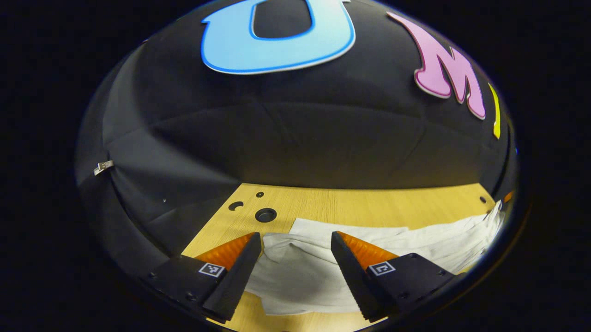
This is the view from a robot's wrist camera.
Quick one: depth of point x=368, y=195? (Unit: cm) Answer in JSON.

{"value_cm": 39.2}

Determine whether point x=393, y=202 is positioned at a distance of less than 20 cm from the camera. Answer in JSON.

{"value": false}

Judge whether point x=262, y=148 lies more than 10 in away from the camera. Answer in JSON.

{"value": true}

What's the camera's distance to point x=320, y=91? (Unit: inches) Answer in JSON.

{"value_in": 8.8}

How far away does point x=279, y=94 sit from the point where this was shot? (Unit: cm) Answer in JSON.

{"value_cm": 23.6}

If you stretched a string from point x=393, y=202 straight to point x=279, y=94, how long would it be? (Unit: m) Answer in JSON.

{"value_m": 0.419}

